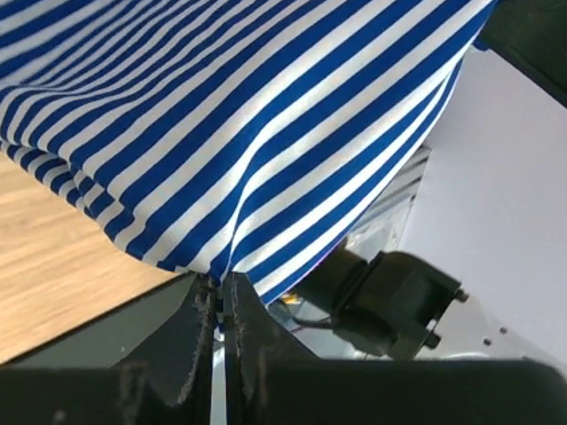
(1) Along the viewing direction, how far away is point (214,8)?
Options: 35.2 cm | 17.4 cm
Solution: 17.4 cm
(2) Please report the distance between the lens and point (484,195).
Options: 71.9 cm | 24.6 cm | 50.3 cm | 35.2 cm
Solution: 71.9 cm
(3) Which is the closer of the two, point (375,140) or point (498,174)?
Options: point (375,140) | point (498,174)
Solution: point (375,140)
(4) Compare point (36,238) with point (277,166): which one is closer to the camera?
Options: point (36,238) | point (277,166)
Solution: point (277,166)
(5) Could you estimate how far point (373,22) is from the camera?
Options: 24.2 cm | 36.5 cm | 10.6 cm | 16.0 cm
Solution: 16.0 cm
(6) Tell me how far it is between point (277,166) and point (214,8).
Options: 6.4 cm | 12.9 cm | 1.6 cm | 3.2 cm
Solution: 6.4 cm
